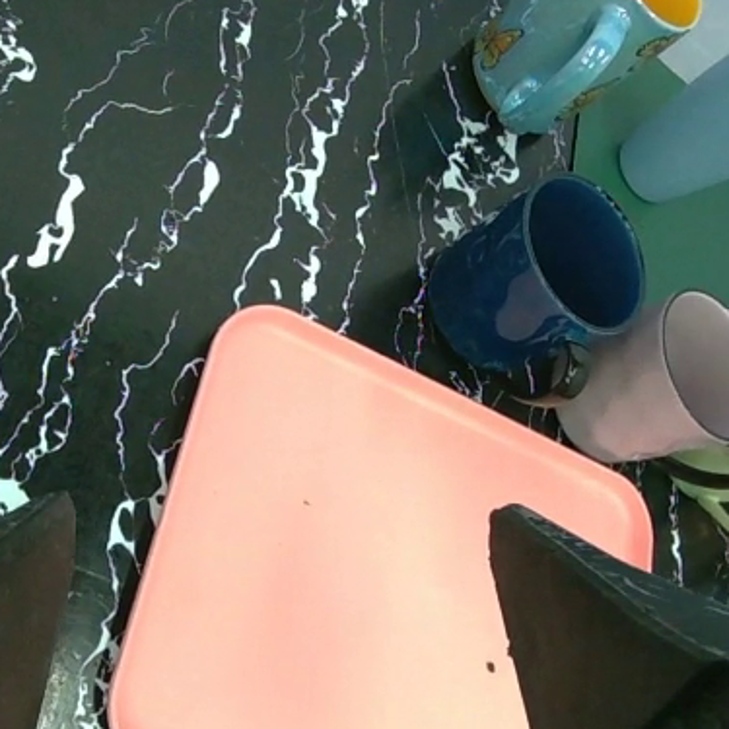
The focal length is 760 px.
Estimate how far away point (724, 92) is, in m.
0.483
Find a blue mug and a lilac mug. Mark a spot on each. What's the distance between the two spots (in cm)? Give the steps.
Blue mug: at (551, 302), depth ≈ 36.7 cm
Lilac mug: at (671, 387), depth ≈ 39.6 cm
Difference across the image ≈ 8.4 cm
Depth difference = 39.6 - 36.7 = 2.9 cm
Straight-line distance = √(difference across the image² + depth difference²) = √(8.4² + 2.9²) = 8.9 cm
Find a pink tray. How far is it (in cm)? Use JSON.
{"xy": [317, 669], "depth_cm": 34.9}
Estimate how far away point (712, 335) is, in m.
0.447
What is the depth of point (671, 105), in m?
0.521
